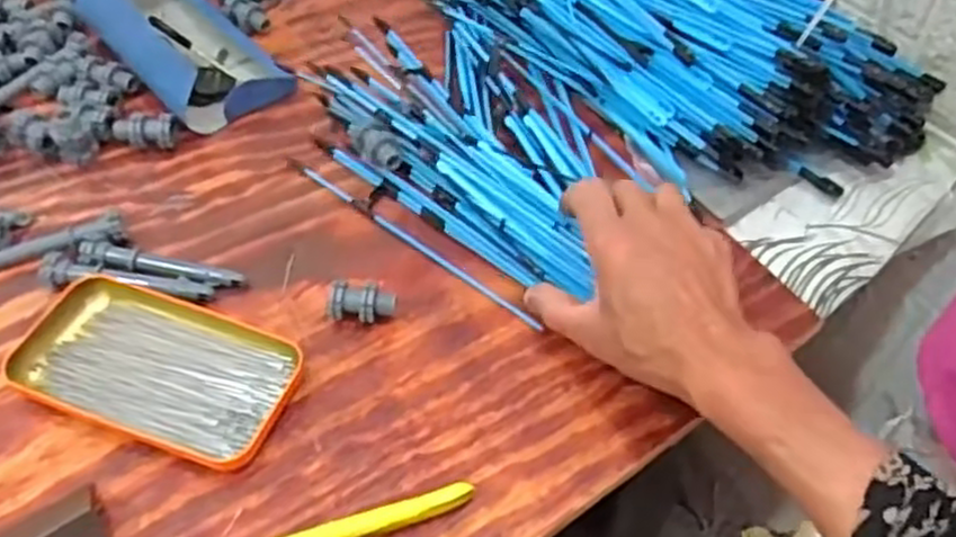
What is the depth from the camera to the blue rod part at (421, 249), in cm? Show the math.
Edges: (289, 159), (543, 329)
Physical size parallel to the image plane: about 19.7 cm
Size in pixels = sqrt((543 - 289)^2 + (329 - 159)^2) = 306 px
Focal length: about 820 px
Depth = focal length * physical size / size in pixels = 820 * 19.7 / 306 = 52.8 cm
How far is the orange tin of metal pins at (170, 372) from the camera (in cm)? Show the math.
Edges: (33, 325), (278, 420)
Physical size parallel to the image plane: about 14.1 cm
Size in pixels = sqrt((278 - 33)^2 + (420 - 325)^2) = 263 px
Depth = focal length * physical size / size in pixels = 820 * 14.1 / 263 = 44.0 cm
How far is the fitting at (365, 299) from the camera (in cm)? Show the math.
Edges: (328, 298), (396, 307)
Physical size parallel to the image plane: about 4.0 cm
Size in pixels = sqrt((396 - 328)^2 + (307 - 298)^2) = 69 px
Depth = focal length * physical size / size in pixels = 820 * 4.0 / 69 = 47.5 cm
